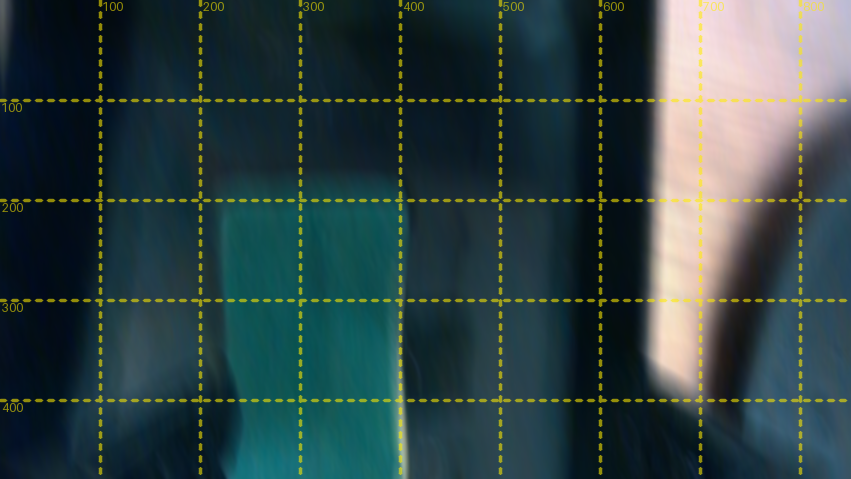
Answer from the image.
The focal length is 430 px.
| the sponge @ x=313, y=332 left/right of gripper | Left |
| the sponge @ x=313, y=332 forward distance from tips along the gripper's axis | 3 cm |
